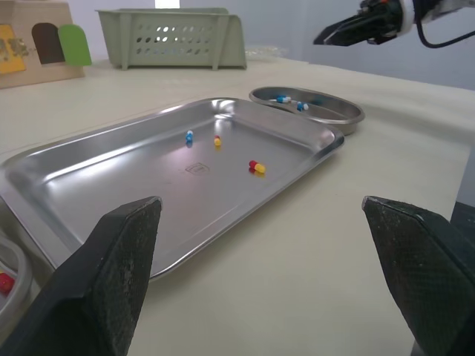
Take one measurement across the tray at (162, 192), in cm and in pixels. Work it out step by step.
Physical size ≈ 29.1 cm
Edges: (28, 233), (343, 138)
Apparent size = √((343 − 28)² + (233 − 138)²) = 329 px
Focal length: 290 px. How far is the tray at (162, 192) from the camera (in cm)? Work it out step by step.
Depth = focal length × physical size ÷ apparent size = 290 × 29.1 ÷ 329 = 25.7 cm
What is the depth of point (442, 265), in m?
0.064
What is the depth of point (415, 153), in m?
0.355
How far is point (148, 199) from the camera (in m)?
0.094
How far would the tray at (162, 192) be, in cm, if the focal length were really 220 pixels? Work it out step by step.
Depth = focal length × physical size ÷ apparent size = 220 × 29.1 ÷ 329 = 19.5 cm
